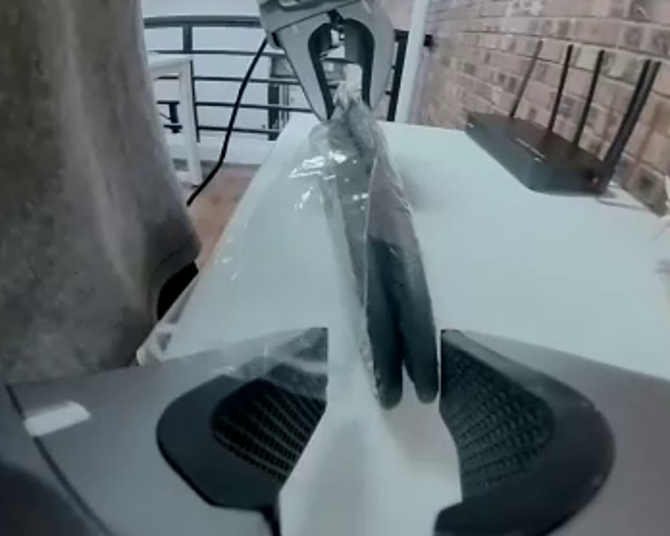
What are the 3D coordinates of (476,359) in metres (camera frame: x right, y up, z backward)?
(0.044, -0.032, -0.089)

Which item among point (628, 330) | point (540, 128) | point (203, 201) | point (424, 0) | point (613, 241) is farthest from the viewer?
point (203, 201)

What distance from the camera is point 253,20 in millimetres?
1294

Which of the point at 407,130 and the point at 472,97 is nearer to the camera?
the point at 407,130

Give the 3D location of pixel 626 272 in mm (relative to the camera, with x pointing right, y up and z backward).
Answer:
(294, -26, -215)

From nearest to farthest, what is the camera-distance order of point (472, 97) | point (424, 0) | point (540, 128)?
point (540, 128) → point (472, 97) → point (424, 0)

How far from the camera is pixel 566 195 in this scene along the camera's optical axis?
324 millimetres

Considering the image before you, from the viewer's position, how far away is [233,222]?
0.26m

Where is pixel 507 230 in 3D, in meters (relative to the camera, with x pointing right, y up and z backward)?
(0.178, 0.032, -0.266)

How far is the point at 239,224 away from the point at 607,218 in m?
0.45

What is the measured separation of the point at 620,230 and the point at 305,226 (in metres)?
0.39

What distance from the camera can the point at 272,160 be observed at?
34.7 centimetres

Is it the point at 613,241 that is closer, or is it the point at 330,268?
the point at 330,268

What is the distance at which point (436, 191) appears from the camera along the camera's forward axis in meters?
0.32

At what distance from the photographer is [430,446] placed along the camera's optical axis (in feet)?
0.46

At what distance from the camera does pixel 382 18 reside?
18.8 cm

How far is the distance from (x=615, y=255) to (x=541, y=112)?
21.59 inches

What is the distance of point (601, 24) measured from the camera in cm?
29.2

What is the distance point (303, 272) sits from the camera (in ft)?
0.72

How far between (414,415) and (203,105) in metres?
2.25

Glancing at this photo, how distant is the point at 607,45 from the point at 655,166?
28.2 cm

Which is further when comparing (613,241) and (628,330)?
(613,241)

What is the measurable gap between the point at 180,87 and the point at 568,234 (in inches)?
68.76
